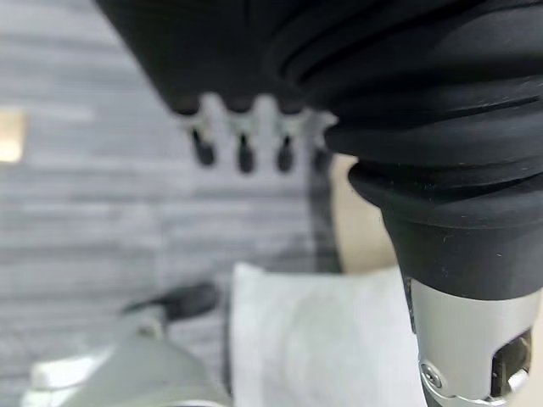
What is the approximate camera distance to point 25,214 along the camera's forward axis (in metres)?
0.543

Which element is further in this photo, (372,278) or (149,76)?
(372,278)

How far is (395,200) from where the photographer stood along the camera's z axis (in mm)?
74

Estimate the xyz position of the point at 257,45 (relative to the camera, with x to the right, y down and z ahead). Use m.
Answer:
(-0.005, -0.046, 0.071)

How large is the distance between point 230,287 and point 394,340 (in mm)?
368

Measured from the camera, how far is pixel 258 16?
6.3 cm

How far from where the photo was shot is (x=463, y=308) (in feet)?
0.273

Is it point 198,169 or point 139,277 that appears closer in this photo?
point 139,277

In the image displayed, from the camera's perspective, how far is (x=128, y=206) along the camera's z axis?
1.938 ft

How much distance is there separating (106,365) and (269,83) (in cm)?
24.3

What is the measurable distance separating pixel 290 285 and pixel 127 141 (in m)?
0.499

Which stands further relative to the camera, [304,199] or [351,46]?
[304,199]

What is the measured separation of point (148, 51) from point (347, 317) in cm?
36.9

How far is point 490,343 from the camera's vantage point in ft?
0.277

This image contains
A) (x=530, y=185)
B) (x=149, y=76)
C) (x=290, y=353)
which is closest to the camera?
(x=530, y=185)

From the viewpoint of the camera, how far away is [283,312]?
421mm

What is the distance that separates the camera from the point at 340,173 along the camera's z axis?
664 mm

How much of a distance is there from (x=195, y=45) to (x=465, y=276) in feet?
0.329

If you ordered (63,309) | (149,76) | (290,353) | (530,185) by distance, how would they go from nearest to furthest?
1. (530,185)
2. (149,76)
3. (290,353)
4. (63,309)

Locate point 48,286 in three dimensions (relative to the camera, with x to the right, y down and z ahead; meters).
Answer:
(-0.453, 0.134, 0.527)

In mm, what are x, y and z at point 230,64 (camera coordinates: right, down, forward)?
(-14, -46, 79)

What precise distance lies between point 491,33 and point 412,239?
5.4cm

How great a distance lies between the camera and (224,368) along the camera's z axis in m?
0.557
